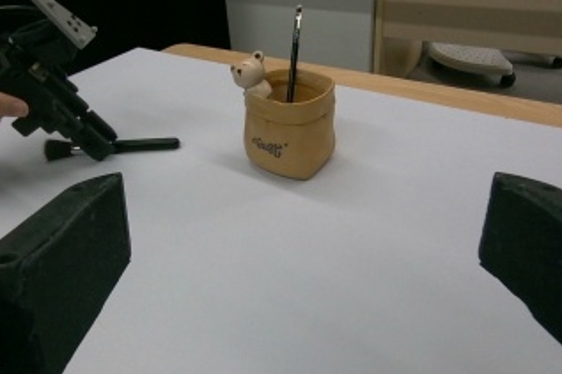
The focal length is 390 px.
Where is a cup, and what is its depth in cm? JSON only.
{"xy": [289, 128], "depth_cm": 31.2}
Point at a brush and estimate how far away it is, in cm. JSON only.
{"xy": [133, 144], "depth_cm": 41.0}
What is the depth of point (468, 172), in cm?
33.0
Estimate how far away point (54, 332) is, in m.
0.061
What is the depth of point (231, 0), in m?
1.726
